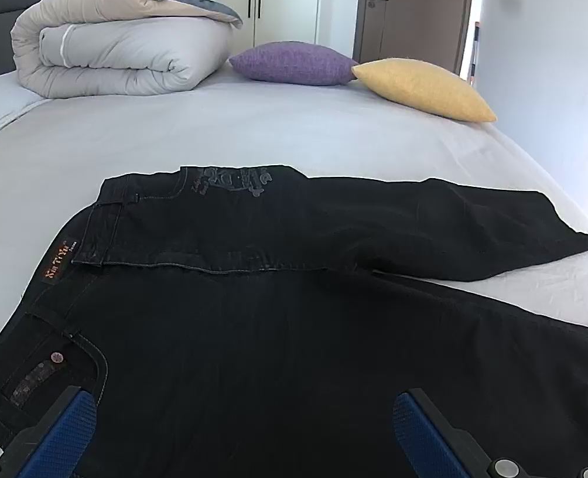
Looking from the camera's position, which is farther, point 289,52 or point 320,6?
point 320,6

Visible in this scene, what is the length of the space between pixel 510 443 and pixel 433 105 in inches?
37.53

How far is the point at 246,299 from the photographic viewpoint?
34.8 centimetres

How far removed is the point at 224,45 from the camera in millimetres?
1383

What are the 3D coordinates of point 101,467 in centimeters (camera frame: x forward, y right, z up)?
(19.1, -13.2, -15.6)

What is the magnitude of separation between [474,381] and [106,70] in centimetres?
136.5

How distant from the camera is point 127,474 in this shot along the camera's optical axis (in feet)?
0.629

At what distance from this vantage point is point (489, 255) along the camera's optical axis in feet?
1.435

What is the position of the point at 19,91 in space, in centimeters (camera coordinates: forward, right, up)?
(109.6, -107.2, 65.5)

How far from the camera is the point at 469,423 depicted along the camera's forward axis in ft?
0.836

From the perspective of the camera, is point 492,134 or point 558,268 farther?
point 492,134

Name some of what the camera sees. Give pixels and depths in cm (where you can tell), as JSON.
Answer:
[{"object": "folded duvet", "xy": [121, 44], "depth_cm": 101.6}, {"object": "yellow cushion", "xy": [426, 88], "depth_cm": 96.9}, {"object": "purple cushion", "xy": [291, 62], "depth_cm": 115.3}, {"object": "white bed", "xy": [256, 143]}]

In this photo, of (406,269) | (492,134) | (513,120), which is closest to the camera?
(406,269)

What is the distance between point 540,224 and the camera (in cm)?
53.1

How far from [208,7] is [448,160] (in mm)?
1130

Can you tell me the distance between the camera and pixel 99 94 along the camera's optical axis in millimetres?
1139

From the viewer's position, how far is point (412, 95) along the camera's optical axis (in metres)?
0.990

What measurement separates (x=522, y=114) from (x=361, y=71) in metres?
1.876
